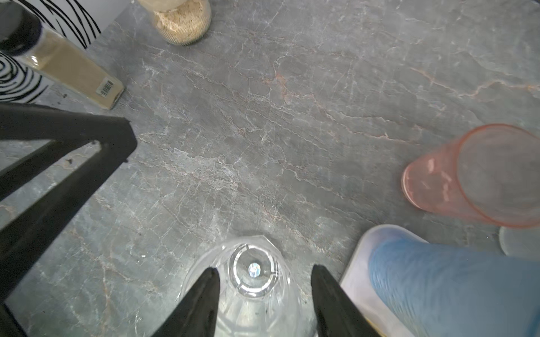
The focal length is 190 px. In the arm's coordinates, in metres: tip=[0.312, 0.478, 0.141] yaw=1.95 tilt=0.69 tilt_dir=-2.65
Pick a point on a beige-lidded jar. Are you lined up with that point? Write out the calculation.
Beige-lidded jar: pixel (180, 18)
Going straight down, the gripper lands at: (272, 239)
Gap right in the image ≈ -0.105 m
Gap up in the image ≈ 0.249 m
Image right, in the arm's axes = (cos(yaw), sin(yaw)) = (cos(1.95), sin(1.95)) = (-0.370, 0.929)
Image up, in the arm's axes = (-sin(yaw), cos(yaw)) = (-0.929, -0.370)
Move = gap right × image right + gap up × image up = -0.105 × (-0.370, 0.929) + 0.249 × (-0.929, -0.370) = (-0.192, -0.190) m
Goal = tip + move = (0.312, 0.478) + (-0.192, -0.190) = (0.120, 0.288) m
Distance to move = √((-0.192)² + (-0.190)²) = 0.270 m
Lined up (within 0.02 m)? 0.270 ≥ 0.02, so no
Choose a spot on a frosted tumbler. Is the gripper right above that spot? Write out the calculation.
Frosted tumbler: pixel (462, 191)
Going straight down, the gripper lands at: (272, 239)
Gap right in the image ≈ 0.146 m
Gap up in the image ≈ 0.042 m
Image right, in the arm's axes = (cos(yaw), sin(yaw)) = (cos(1.95), sin(1.95)) = (-0.370, 0.929)
Image up, in the arm's axes = (-sin(yaw), cos(yaw)) = (-0.929, -0.370)
Move = gap right × image right + gap up × image up = 0.146 × (-0.370, 0.929) + 0.042 × (-0.929, -0.370) = (-0.093, 0.120) m
Goal = tip + move = (0.312, 0.478) + (-0.093, 0.120) = (0.219, 0.598) m
Distance to move = √((-0.093)² + 0.120²) = 0.152 m
Lined up (within 0.02 m)? 0.152 ≥ 0.02, so no
